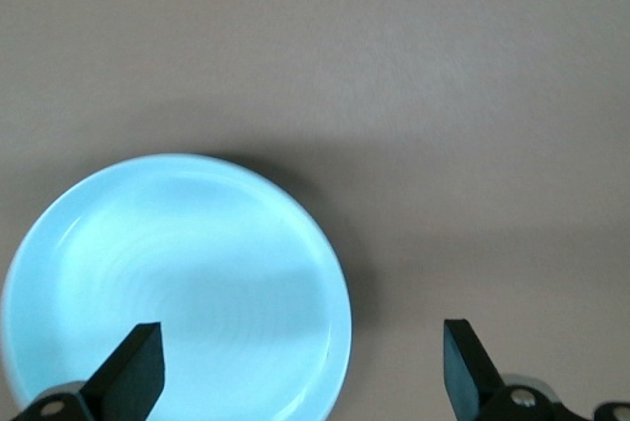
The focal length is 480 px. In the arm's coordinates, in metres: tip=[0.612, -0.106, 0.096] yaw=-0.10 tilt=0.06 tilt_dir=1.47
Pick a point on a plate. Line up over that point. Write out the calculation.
Plate: at (185, 241)
Where the gripper would land: (313, 257)
Gap right in the image ≈ -0.070 m
Gap up in the image ≈ 0.008 m
Image right, in the arm's axes = (cos(yaw), sin(yaw)) = (cos(-0.10), sin(-0.10)) = (0.995, -0.100)
Image up, in the arm's axes = (-sin(yaw), cos(yaw)) = (0.100, 0.995)
Move = gap right × image right + gap up × image up = -0.070 × (0.995, -0.100) + 0.008 × (0.100, 0.995) = (-0.069, 0.015) m
Target = tip + move = (0.612, -0.106) + (-0.069, 0.015) = (0.543, -0.091) m
Length of the move = √((-0.069)² + 0.015²) = 0.071 m
Lined up before moving (within 0.02 m)? 0.071 ≥ 0.02, so no
